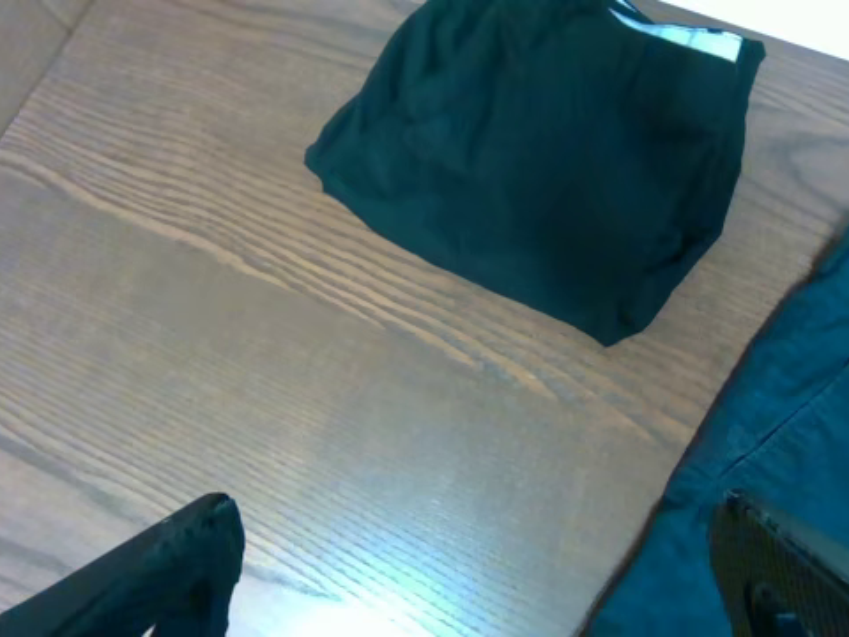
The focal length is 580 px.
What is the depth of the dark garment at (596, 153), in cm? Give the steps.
Real span ~ 28.1 cm
Edge pixels: (383, 53), (724, 213)
Span in the image = sqrt((724 - 383)**2 + (213 - 53)**2) = 377 px
Distance from the camera = focal length * real span / span in the image = 580 * 28.1 / 377 = 43.2 cm
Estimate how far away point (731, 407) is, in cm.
40.4
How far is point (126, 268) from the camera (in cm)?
45.2
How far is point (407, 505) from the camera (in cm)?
39.9
